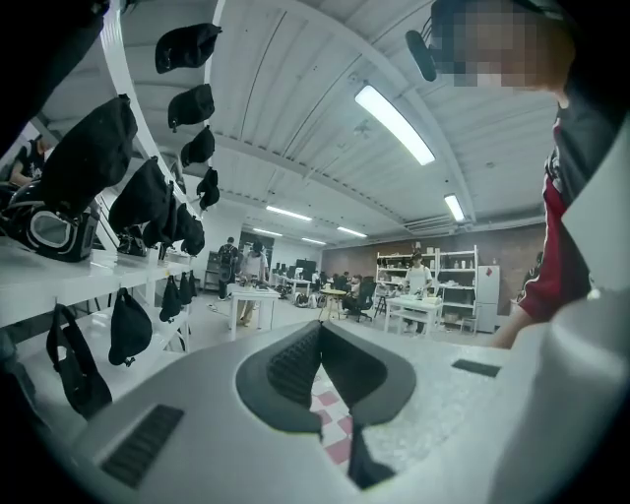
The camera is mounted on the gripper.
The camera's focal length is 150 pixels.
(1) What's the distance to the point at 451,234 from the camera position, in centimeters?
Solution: Approximately 312.6 cm.
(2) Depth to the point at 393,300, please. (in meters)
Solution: Approximately 2.166 m.
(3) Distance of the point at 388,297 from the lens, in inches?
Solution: Approximately 152.3 in.
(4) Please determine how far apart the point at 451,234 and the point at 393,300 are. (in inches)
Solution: Approximately 110.5 in.
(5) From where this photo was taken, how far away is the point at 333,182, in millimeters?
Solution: Approximately 2688 mm.
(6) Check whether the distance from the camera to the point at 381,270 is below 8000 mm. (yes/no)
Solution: Yes.
